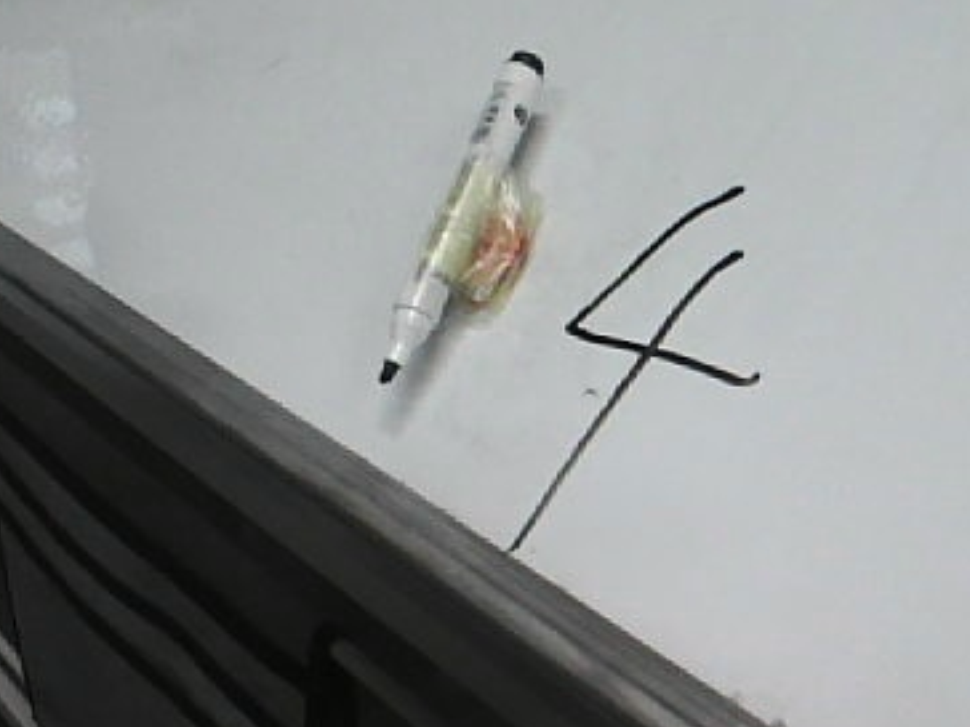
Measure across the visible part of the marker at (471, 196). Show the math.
True span ≈ 12.5 cm
Opposite edges: (390, 380), (535, 56)
Span in pixels = √((535 - 390)² + (380 - 56)²) = 355 px
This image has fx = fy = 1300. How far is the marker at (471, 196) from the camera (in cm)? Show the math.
Depth = focal length × true span / span in pixels = 1300 × 12.5 / 355 = 45.8 cm
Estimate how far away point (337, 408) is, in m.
0.45
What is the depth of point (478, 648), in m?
0.39
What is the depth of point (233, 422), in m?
0.47
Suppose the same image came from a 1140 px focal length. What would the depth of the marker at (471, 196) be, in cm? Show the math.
Depth = focal length × true span / span in pixels = 1140 × 12.5 / 355 = 40.1 cm
